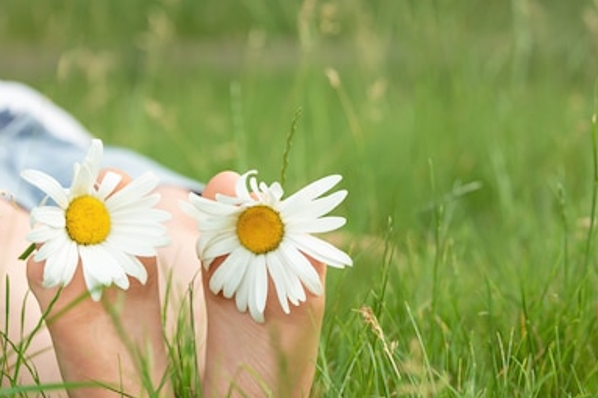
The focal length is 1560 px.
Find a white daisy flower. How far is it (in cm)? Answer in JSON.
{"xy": [267, 241], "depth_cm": 93.4}
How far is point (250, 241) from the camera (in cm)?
93.4
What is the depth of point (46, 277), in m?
0.92
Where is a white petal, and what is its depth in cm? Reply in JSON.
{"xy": [261, 284], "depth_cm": 93.3}
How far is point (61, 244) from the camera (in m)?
0.93
